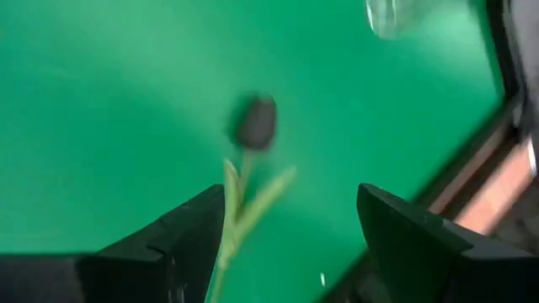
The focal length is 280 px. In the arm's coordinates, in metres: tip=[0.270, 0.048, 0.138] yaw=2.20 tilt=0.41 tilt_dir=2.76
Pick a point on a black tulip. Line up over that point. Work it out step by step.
Black tulip: pixel (255, 133)
Going straight down, the gripper lands at: (223, 147)
Offset right in the picture: about 0.024 m
Offset up in the picture: about 0.015 m
Picture right, in the arm's axes = (cos(yaw), sin(yaw)) = (cos(2.20), sin(2.20)) = (-0.589, 0.808)
Picture up, in the arm's axes = (-sin(yaw), cos(yaw)) = (-0.808, -0.589)
Move = offset right * picture right + offset up * picture up = 0.024 * (-0.589, 0.808) + 0.015 * (-0.808, -0.589) = (-0.026, 0.011) m
Goal = tip + move = (0.270, 0.048) + (-0.026, 0.011) = (0.244, 0.059) m
Length of the move = sqrt((-0.026)^2 + 0.011^2) = 0.028 m
Lined up already (within 0.02 m)? 0.028 >= 0.02, so no
